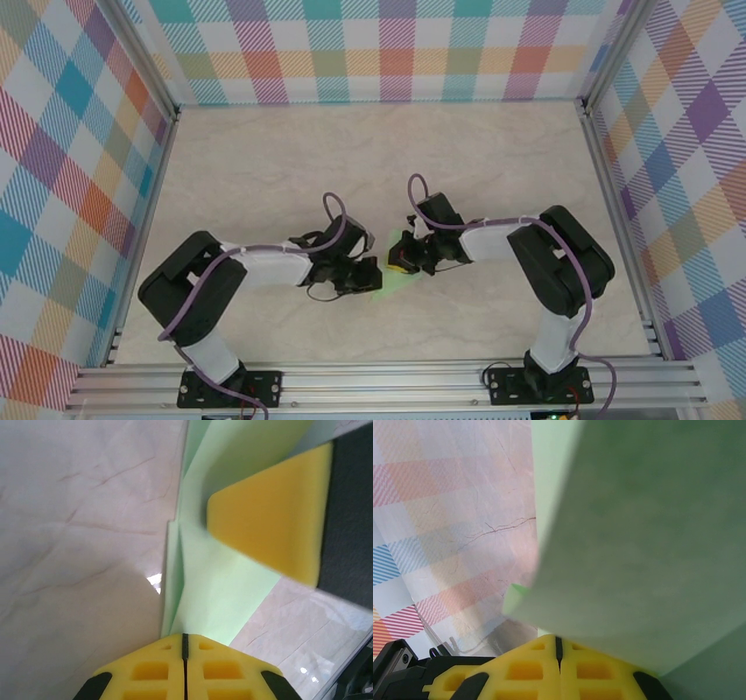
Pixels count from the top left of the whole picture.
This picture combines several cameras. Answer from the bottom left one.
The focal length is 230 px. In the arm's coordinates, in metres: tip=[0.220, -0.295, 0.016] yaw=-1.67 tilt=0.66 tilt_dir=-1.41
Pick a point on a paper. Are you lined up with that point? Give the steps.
Paper: at (215, 589)
Where the gripper would land if it went straight down: (181, 644)
Error right in the picture ≈ 0.018 m
Error up in the picture ≈ 0.020 m
Picture right, in the arm's axes = (cos(yaw), sin(yaw)) = (cos(-1.67), sin(-1.67)) = (-0.099, -0.995)
Picture up, in the arm's axes = (-sin(yaw), cos(yaw)) = (0.995, -0.099)
Move = error right × picture right + error up × picture up = 0.018 × (-0.099, -0.995) + 0.020 × (0.995, -0.099) = (0.018, -0.020) m
Target = tip + move = (0.220, -0.295) + (0.018, -0.020) = (0.238, -0.315) m
Length of the move = √(0.018² + (-0.020)²) = 0.027 m
Lined up (within 0.02 m)? 0.027 ≥ 0.02, so no
